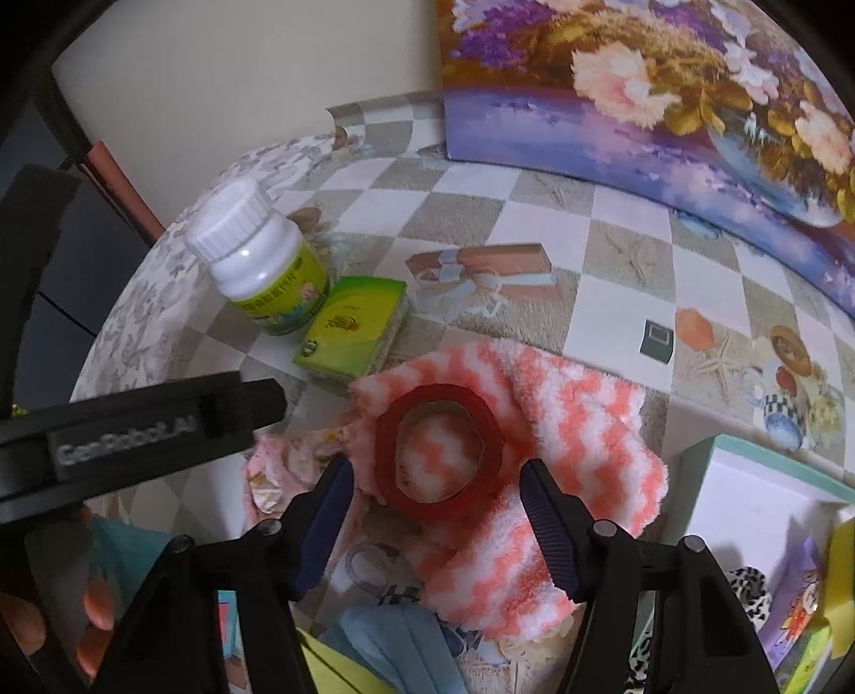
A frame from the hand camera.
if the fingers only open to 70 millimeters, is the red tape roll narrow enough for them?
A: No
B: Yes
B: Yes

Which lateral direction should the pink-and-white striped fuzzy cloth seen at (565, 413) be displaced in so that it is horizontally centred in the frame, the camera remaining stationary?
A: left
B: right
A: left

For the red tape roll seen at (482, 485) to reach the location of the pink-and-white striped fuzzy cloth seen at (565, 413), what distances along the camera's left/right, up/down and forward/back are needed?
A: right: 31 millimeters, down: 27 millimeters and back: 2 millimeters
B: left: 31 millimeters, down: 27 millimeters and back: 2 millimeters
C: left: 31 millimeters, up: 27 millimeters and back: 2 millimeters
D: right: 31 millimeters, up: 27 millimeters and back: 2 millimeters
D: right: 31 millimeters, up: 27 millimeters and back: 2 millimeters

